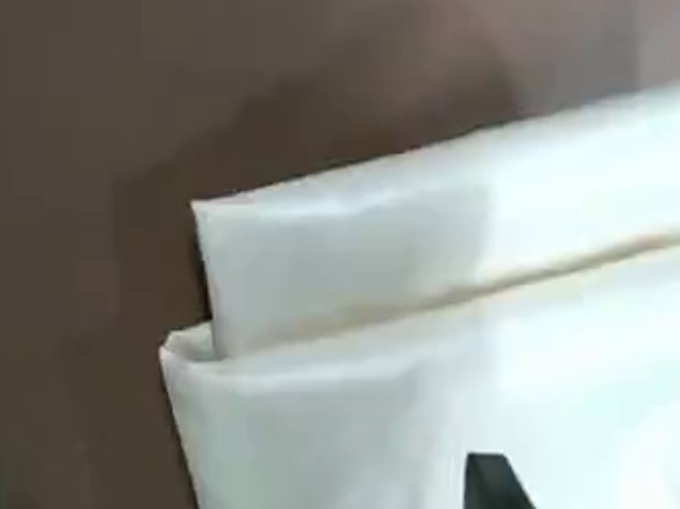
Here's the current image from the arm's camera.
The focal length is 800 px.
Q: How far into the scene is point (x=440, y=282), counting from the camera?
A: 21.4 cm
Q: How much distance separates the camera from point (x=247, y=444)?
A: 19.0 cm
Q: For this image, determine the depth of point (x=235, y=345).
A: 19.5 cm
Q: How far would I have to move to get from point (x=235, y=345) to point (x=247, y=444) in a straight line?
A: 2.3 cm
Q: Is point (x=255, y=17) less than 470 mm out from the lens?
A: yep
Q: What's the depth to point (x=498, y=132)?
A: 21.6 cm
